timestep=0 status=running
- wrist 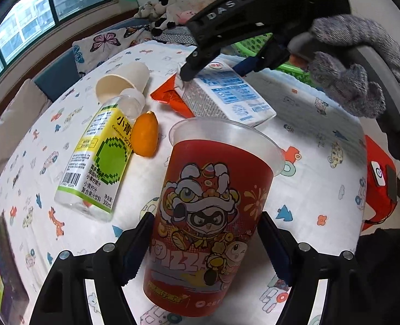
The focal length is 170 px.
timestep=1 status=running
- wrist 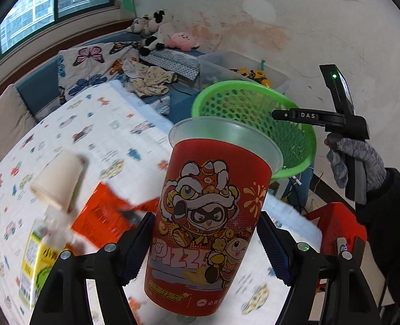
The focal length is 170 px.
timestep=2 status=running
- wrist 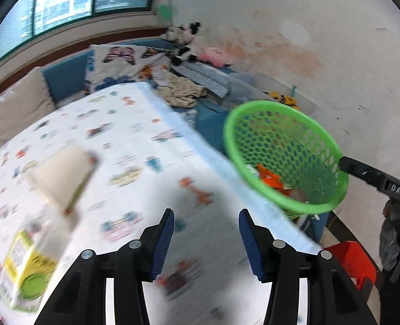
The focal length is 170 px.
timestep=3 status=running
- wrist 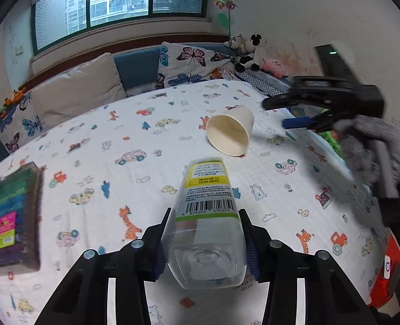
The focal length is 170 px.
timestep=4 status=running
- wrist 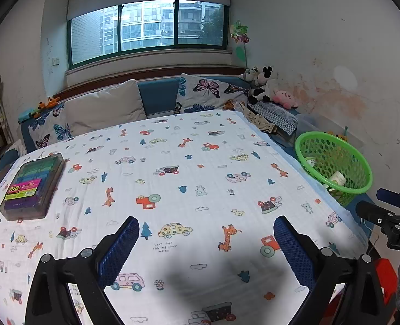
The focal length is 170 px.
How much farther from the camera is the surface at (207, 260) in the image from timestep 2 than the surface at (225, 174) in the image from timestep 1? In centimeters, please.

7.8 cm

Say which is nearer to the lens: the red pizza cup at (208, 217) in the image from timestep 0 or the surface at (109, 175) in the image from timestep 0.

the red pizza cup at (208, 217) in the image from timestep 0

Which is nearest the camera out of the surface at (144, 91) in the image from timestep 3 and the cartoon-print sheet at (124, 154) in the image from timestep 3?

the cartoon-print sheet at (124, 154) in the image from timestep 3

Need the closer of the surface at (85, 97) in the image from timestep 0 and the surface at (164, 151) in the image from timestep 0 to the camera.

the surface at (164, 151) in the image from timestep 0

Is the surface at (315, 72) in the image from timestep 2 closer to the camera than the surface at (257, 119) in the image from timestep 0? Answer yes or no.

no

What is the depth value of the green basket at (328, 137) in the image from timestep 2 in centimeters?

around 29.8 cm

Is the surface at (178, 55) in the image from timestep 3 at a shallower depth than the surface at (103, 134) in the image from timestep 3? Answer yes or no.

no

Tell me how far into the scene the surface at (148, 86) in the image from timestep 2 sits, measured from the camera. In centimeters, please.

around 41.8 cm

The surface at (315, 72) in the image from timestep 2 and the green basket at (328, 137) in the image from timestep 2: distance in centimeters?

around 60.9 cm

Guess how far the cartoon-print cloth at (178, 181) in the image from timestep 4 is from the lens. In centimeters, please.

around 32.7 cm

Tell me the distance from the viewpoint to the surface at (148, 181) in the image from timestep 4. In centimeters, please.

around 32.7 cm

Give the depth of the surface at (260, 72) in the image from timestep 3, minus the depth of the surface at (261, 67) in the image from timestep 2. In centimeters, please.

22.1 cm

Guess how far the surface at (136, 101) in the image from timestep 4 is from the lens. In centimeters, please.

around 110.2 cm

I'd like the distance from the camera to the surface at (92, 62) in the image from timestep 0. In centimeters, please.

around 75.1 cm

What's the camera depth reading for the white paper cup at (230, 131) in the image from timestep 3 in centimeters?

around 27.1 cm

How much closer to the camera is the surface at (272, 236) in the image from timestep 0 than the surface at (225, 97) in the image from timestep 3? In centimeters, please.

36.2 cm

